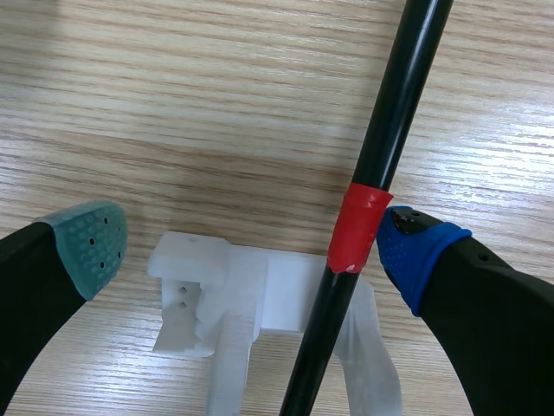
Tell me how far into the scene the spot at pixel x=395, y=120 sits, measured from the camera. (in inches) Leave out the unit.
3.8

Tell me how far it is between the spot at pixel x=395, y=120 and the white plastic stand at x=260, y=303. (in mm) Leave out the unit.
81

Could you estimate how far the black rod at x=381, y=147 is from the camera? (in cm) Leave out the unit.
9.9

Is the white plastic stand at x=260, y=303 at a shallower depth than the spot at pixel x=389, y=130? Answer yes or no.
no

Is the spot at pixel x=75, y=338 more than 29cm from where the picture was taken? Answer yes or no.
no

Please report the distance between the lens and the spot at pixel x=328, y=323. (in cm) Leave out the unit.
11.5

